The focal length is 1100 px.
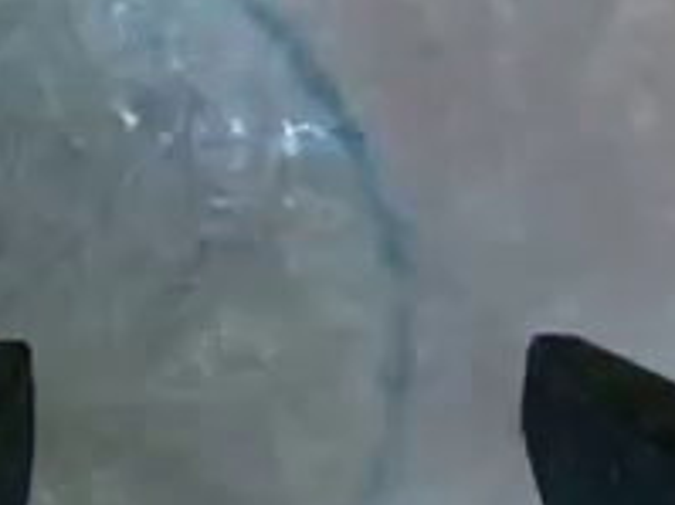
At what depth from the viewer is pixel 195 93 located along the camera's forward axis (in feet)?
0.656

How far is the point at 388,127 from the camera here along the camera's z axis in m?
0.208

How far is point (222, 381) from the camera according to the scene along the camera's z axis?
203 mm

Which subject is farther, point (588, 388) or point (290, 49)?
point (290, 49)

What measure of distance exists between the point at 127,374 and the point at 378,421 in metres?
0.047

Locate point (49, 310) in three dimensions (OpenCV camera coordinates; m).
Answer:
(-0.053, 0.010, 0.196)

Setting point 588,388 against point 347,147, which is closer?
point 588,388

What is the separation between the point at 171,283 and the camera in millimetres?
200

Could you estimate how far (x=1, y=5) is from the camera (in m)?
0.192

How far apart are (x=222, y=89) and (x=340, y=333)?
0.050 meters

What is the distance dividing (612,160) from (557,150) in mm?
11

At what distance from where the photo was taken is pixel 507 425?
21.3 cm

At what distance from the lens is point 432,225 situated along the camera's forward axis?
8.24 inches

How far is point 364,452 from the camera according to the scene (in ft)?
0.683

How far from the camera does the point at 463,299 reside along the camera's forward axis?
21.1 cm

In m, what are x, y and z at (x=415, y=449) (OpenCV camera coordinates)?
(0.014, 0.036, 0.210)

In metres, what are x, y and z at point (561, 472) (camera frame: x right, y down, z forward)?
(0.020, 0.020, 0.102)

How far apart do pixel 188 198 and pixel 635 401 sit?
0.121 m

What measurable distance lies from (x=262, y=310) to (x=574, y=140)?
67 mm
